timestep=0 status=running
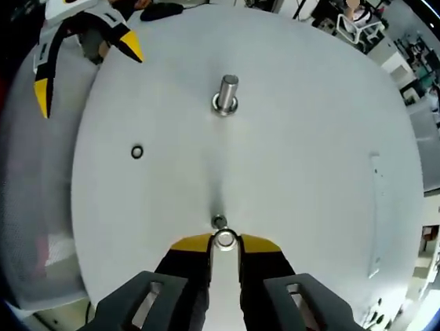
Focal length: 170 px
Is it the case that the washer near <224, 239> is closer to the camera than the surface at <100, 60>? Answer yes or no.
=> Yes
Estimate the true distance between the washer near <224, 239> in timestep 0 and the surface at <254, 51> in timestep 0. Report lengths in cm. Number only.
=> 31.7
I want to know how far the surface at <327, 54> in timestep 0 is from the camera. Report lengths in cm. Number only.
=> 30.3
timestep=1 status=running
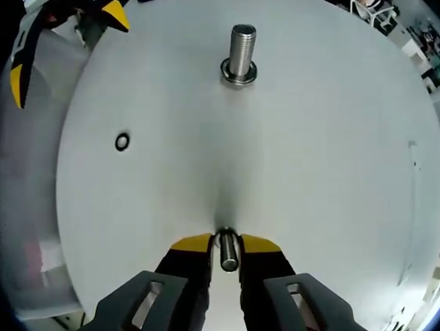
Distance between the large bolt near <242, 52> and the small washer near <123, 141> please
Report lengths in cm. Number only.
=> 13.6
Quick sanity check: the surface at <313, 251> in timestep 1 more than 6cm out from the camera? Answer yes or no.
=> Yes
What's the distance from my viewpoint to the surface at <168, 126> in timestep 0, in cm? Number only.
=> 21.4
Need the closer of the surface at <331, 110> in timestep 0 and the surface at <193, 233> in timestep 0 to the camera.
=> surface at <193, 233> in timestep 0
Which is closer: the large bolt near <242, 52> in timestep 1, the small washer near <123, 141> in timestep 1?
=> large bolt
